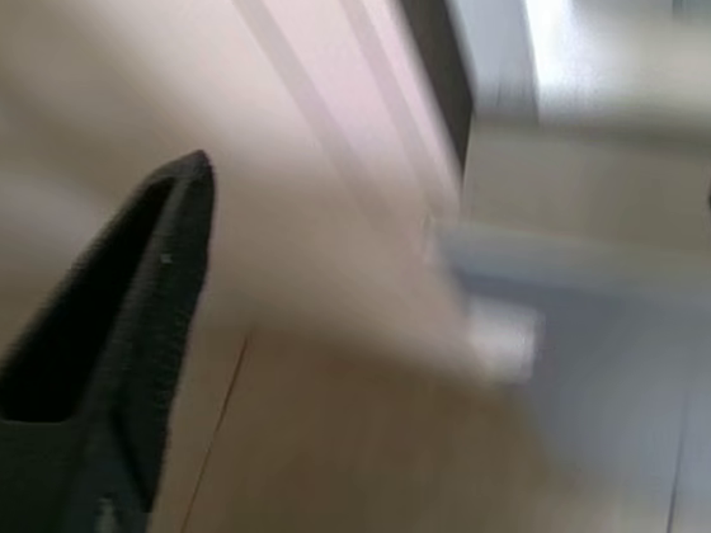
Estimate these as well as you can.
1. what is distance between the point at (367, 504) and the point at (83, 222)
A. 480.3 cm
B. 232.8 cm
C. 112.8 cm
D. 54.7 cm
D
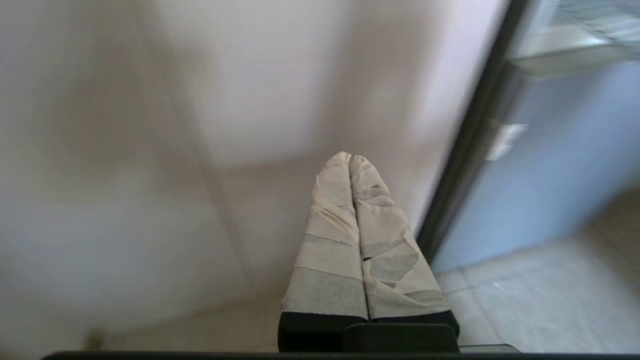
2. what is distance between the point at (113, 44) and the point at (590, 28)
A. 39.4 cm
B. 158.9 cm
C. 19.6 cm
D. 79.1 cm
D
